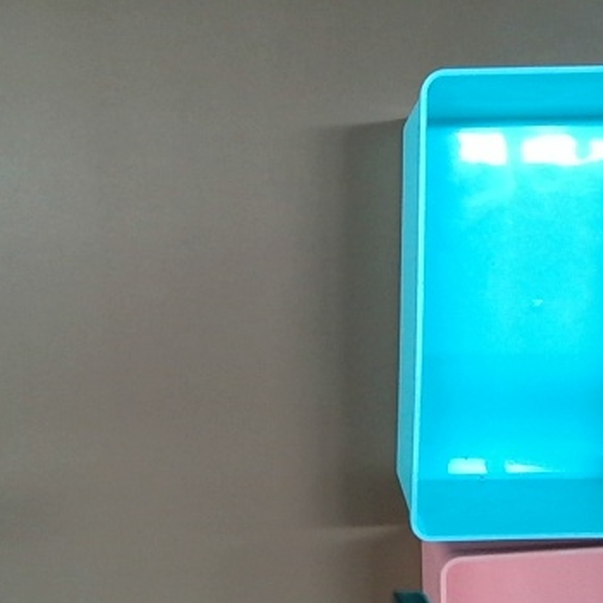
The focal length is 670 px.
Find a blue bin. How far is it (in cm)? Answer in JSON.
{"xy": [595, 207], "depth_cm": 53.1}
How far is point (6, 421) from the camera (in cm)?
56.1
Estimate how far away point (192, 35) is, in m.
0.51
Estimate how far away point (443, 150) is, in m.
0.53
